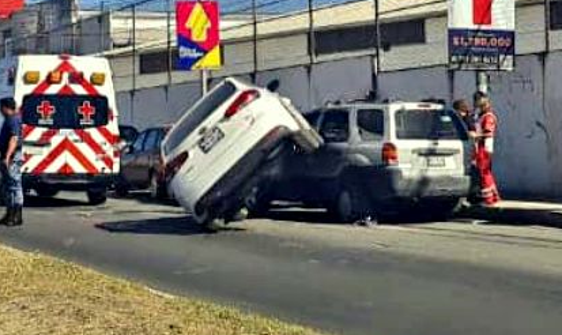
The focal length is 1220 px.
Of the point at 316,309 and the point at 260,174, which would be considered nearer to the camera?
the point at 316,309

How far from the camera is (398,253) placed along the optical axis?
13.8m

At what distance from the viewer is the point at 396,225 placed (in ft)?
57.9

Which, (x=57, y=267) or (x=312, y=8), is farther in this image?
(x=312, y=8)

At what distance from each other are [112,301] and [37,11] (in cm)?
4071

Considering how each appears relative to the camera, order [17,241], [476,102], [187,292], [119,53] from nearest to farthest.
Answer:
[187,292], [17,241], [476,102], [119,53]

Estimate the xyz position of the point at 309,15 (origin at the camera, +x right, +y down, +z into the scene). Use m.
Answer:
(0.60, -3.18, 25.41)

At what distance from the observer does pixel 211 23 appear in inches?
1016

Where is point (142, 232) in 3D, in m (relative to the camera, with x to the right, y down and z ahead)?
(-1.90, 0.88, 16.70)

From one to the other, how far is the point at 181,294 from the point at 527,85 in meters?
11.3

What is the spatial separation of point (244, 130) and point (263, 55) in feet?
56.7

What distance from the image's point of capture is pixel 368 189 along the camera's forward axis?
17.4 metres

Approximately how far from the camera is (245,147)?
51.8 ft

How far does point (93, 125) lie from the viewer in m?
21.0

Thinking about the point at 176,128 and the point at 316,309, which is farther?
the point at 176,128

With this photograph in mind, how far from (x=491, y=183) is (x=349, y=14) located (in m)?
13.8

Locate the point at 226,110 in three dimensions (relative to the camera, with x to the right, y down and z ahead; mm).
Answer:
(-707, -734, 15794)

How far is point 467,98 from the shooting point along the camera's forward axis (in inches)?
858

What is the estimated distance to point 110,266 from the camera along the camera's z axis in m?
13.0

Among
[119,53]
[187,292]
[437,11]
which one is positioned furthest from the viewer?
[119,53]

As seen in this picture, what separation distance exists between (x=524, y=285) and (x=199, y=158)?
5.94 m

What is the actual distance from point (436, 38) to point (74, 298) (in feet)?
82.7

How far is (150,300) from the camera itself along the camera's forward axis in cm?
925
